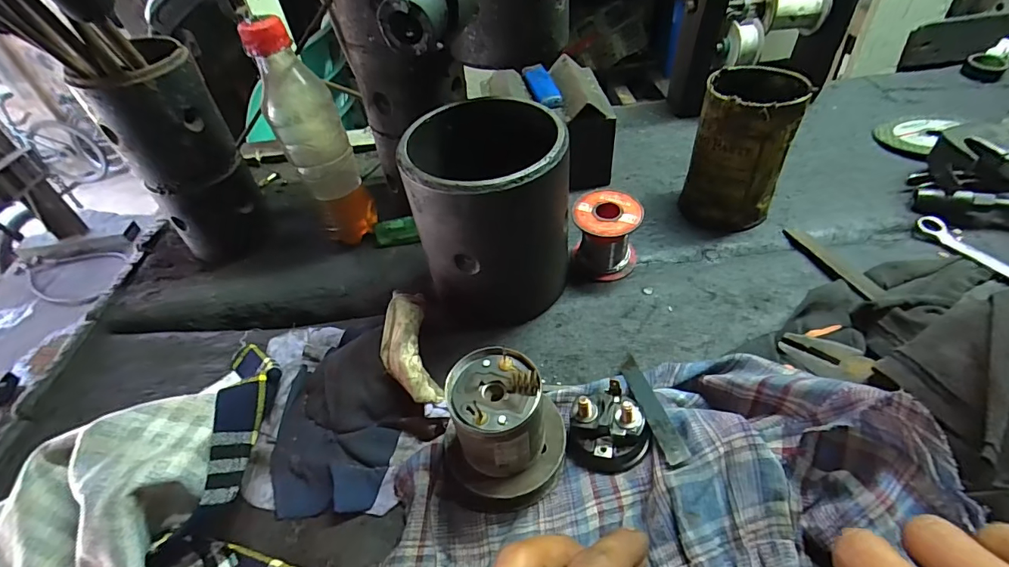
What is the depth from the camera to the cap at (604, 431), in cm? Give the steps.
Edges: (610, 378), (610, 474)
True size across the view ≈ 5.6 cm
Size in pixels = 474 − 378 = 96 px
Focal length ≈ 460 px
Distance from the camera = focal length × true size ÷ size in pixels = 460 × 5.6 ÷ 96 = 26.8 cm
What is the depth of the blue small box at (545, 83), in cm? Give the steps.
Edges: (530, 66), (553, 108)
True size across the view ≈ 4.8 cm
Size in pixels = √((553 − 530)² + (108 − 66)²) = 48 px
Distance from the camera = focal length × true size ÷ size in pixels = 460 × 4.8 ÷ 48 = 46.0 cm
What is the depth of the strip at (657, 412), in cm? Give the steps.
Edges: (626, 356), (682, 466)
True size across the view ≈ 7.7 cm
Size in pixels = √((682 − 626)² + (466 − 356)²) = 123 px
Distance from the camera = focal length × true size ÷ size in pixels = 460 × 7.7 ÷ 123 = 28.8 cm
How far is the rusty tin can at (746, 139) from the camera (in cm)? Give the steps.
Edges: (765, 65), (726, 232)
True size across the view ≈ 14.5 cm
Size in pixels = √((765 − 726)² + (232 − 65)²) = 171 px
Distance from the camera = focal length × true size ÷ size in pixels = 460 × 14.5 ÷ 171 = 39.0 cm
